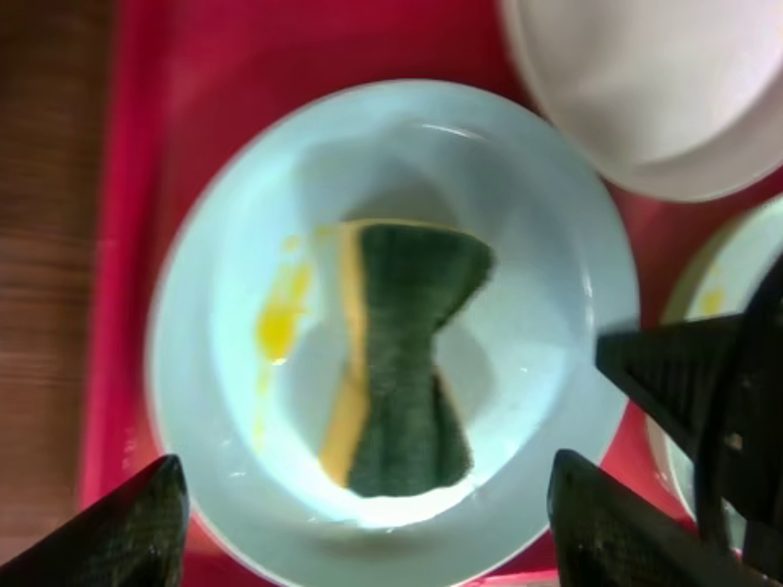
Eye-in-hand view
How far must I translate sideways so my jaws align with the sponge near x=415, y=266 in inches?
-> Right 0.6 inches
Looking at the wrist feed, should the fingers be moved up or down to point at the tray near x=224, y=64?
A) up
B) down
-> A
lateral delta fingertips to the tray near x=224, y=64
A) right 1.9 inches
B) left 1.9 inches
-> B
Give me the range from the camera to the tray near x=224, y=64.
A) 4.1 inches
B) 11.5 inches
C) 6.9 inches
D) 19.1 inches
-> C
Tell me the along-axis distance from the gripper's tips to the sponge near x=415, y=266.
A) 1.8 inches
B) 15.1 inches
C) 3.7 inches
D) 7.5 inches
-> C
